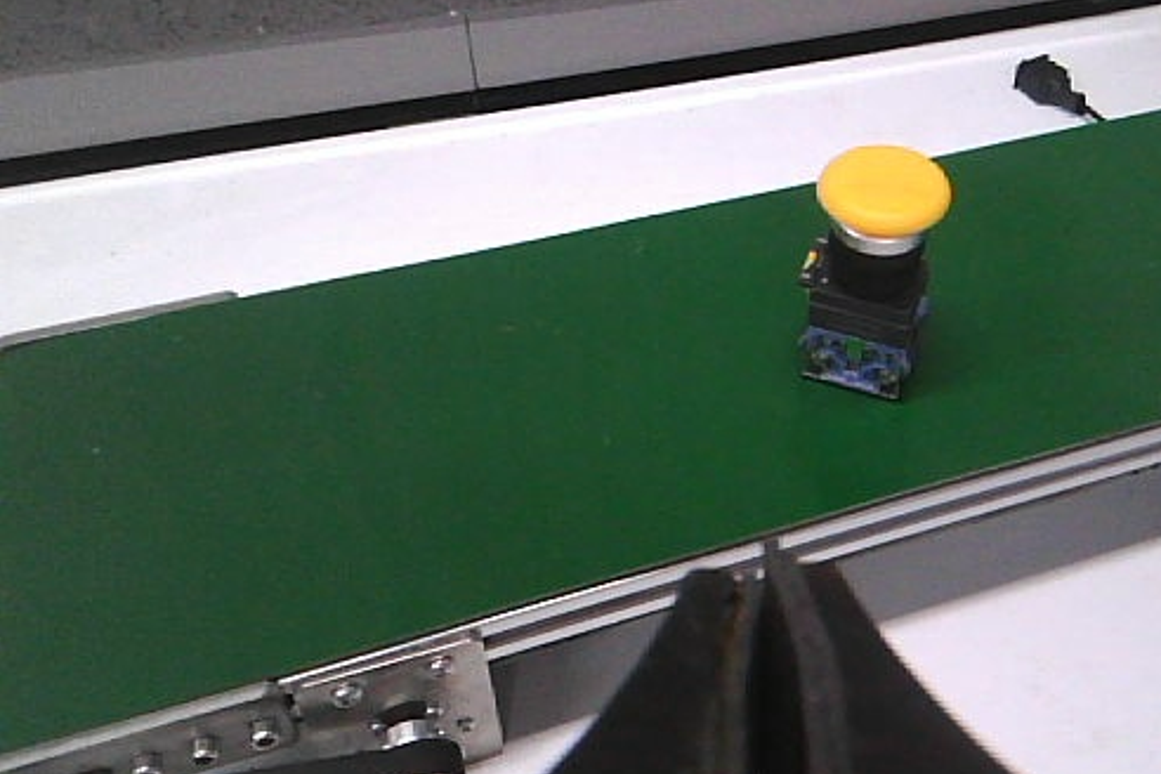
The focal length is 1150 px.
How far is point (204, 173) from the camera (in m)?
0.547
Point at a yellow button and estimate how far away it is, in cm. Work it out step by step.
Pixel: (881, 192)
Opposite edges: (817, 192), (949, 192)
Size in the image = 949 - 817 = 132 px
Actual size ≈ 3.5 cm
Depth = focal length * actual size / size in the image = 1150 * 3.5 / 132 = 30.5 cm
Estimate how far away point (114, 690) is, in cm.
29.6
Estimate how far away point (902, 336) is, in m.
0.340
